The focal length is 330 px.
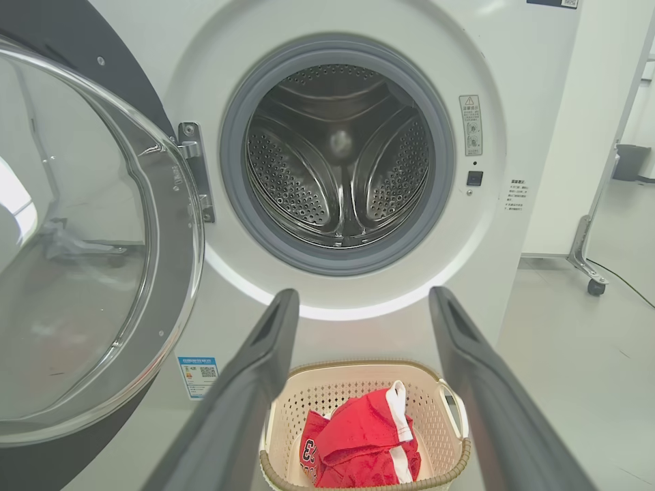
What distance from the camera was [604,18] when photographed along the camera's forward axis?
0.878 meters

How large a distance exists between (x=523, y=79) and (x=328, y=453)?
22.73 inches

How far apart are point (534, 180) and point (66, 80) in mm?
522

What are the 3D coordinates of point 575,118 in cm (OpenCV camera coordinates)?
(78.1, -40.3, 99.5)

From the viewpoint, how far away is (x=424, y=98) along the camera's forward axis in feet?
1.409

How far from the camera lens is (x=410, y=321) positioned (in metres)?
0.562

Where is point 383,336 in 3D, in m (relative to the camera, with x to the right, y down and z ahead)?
(0.099, 0.161, 0.576)

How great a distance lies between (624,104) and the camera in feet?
3.130

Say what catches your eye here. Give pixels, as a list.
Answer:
- drum [337, 157]

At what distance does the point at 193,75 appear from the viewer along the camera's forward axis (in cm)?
43.4

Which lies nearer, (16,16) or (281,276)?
(16,16)

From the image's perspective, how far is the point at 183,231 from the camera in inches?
14.15

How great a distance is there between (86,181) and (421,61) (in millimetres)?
386

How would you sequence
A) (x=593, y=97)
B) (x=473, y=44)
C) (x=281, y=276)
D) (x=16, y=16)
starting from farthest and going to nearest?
(x=593, y=97), (x=281, y=276), (x=473, y=44), (x=16, y=16)

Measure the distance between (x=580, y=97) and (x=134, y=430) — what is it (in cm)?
139.3

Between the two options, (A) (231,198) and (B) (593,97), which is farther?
(B) (593,97)

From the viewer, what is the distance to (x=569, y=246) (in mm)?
1162

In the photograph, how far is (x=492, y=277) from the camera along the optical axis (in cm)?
52.0
